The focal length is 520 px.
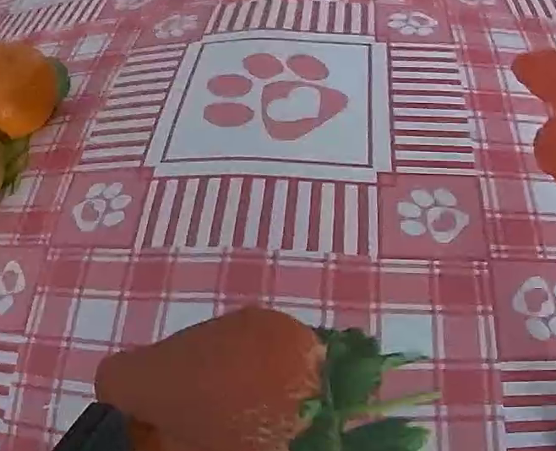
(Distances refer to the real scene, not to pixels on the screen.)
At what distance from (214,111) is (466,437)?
0.125 m

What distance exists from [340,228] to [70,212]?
0.083m

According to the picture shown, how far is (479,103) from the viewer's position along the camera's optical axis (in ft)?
0.531

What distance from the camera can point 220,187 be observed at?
151 millimetres

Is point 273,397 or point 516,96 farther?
point 516,96

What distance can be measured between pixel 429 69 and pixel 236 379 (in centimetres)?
12.4

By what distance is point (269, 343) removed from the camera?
122 mm

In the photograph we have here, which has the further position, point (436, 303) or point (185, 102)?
point (185, 102)

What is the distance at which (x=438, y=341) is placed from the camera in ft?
0.388

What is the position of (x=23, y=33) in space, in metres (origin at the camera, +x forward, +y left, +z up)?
(0.226, 0.129, 0.096)

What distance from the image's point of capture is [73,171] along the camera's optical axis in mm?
164

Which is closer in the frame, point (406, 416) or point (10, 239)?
point (406, 416)

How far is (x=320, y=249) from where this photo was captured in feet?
0.446

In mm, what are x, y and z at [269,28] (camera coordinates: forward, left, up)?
(195, 5, 78)

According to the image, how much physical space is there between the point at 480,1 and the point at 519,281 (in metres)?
0.138

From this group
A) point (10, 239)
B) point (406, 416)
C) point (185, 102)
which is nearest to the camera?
point (406, 416)

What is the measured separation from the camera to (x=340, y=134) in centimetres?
15.9

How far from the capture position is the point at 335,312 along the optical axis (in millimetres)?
125

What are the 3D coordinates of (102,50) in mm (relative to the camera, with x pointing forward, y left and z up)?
(203, 75, 74)

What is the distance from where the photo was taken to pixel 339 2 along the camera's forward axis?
0.666ft

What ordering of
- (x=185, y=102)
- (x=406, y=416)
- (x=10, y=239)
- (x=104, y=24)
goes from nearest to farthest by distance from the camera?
1. (x=406, y=416)
2. (x=10, y=239)
3. (x=185, y=102)
4. (x=104, y=24)

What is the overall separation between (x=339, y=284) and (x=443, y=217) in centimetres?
3.5

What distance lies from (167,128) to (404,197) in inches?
3.14
